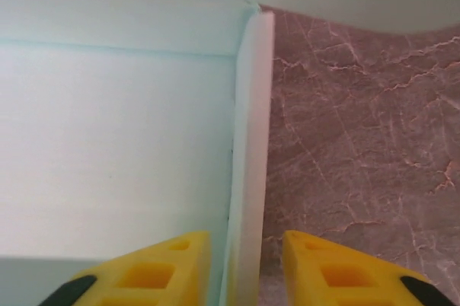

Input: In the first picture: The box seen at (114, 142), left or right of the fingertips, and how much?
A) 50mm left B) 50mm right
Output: A
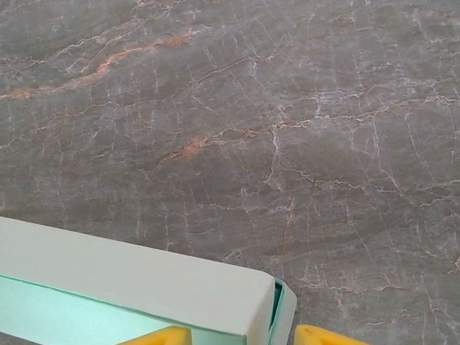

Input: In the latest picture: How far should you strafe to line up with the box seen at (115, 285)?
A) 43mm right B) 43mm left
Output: B
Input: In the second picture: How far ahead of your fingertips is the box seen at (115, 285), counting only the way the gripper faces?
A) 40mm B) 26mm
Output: B
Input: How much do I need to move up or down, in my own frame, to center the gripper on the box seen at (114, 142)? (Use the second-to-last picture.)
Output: 20mm up
